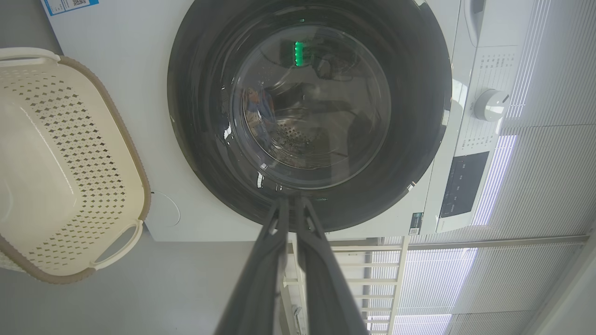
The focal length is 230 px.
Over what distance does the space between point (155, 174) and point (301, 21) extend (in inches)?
16.82

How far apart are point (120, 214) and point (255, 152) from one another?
0.272 m

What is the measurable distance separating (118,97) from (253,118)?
0.858 feet

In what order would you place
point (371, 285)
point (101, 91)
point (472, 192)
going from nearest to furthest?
1. point (101, 91)
2. point (472, 192)
3. point (371, 285)

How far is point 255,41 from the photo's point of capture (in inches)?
14.44

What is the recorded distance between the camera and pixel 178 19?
355 mm

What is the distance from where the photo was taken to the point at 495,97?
14.65 inches

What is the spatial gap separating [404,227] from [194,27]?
55.9 centimetres

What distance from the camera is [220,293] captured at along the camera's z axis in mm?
987

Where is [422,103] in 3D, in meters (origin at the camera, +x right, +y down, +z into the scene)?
(0.202, -0.093, 0.362)

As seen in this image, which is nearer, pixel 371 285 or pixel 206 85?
pixel 206 85

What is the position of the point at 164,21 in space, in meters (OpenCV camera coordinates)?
(-0.216, -0.228, 0.358)

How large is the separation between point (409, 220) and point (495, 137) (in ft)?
0.765

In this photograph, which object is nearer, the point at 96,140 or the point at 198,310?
the point at 96,140

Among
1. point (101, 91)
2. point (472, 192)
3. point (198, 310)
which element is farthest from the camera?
point (198, 310)

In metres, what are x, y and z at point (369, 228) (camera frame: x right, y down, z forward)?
(0.165, 0.154, 0.513)

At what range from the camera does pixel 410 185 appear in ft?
1.354

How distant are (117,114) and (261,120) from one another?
0.245 m

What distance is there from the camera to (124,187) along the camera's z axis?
1.380ft

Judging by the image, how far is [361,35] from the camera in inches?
13.92

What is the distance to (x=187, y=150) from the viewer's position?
40.6cm

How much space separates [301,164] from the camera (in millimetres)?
463
